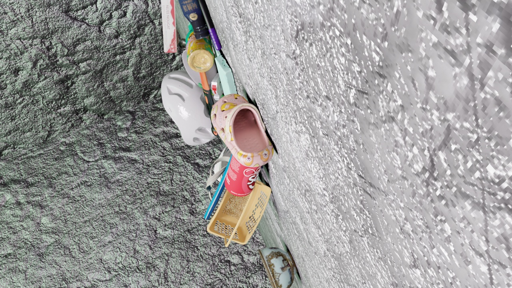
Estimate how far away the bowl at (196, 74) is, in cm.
119.5
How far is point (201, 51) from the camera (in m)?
0.952
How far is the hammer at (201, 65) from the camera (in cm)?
115.2
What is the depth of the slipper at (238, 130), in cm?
72.3
